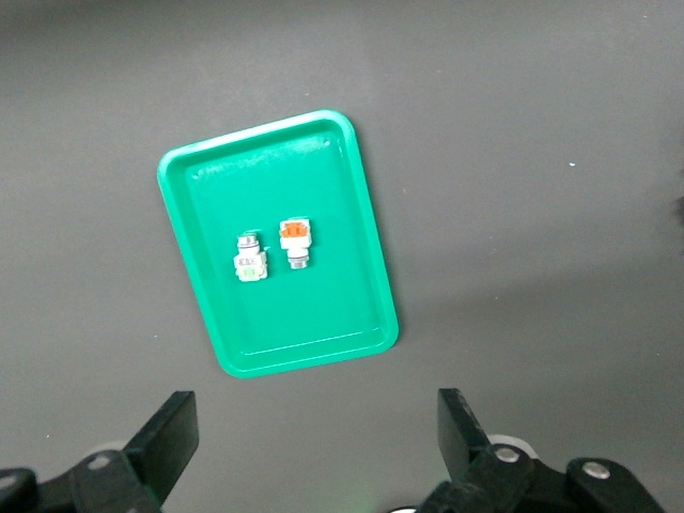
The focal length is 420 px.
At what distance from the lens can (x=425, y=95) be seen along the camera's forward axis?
517 mm

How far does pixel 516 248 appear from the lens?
0.555 metres

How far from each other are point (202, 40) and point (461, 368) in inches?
22.20

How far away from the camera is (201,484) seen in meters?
0.682

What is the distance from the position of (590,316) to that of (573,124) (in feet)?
0.854

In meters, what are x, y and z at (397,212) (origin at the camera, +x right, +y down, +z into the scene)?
(0.069, -0.065, 0.554)

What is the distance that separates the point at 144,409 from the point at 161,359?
0.097 metres

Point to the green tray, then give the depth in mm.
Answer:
(321, 320), 598 mm

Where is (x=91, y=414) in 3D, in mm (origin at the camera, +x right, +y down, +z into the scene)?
(-410, 248, 663)

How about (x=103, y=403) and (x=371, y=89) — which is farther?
(x=103, y=403)

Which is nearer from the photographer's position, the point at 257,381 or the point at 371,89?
the point at 371,89

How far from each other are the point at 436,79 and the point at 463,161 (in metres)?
0.107

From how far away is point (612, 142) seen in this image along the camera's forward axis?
51.5cm

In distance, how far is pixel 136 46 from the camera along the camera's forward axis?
0.527m

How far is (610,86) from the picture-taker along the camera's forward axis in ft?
1.641

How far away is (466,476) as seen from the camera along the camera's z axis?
0.097 m

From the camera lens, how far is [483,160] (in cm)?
53.1

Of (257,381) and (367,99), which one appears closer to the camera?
(367,99)
